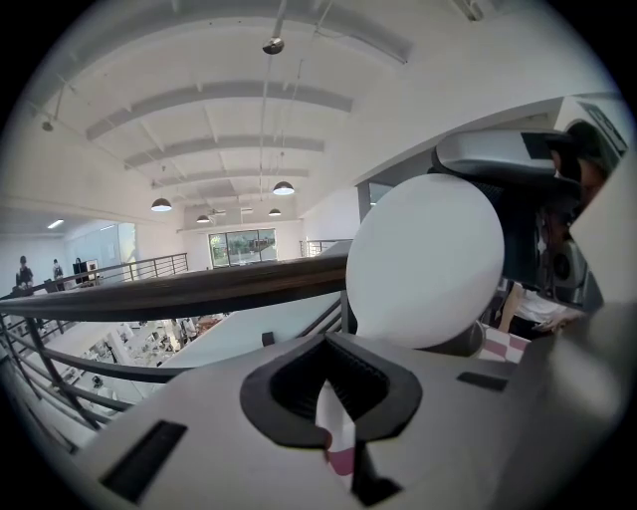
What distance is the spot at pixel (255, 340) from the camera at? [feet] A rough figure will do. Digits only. 6
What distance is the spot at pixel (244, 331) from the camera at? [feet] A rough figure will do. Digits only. 5
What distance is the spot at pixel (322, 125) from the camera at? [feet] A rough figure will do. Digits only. 9
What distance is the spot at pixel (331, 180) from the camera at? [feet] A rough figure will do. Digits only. 12
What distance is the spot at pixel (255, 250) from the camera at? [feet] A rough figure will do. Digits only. 20
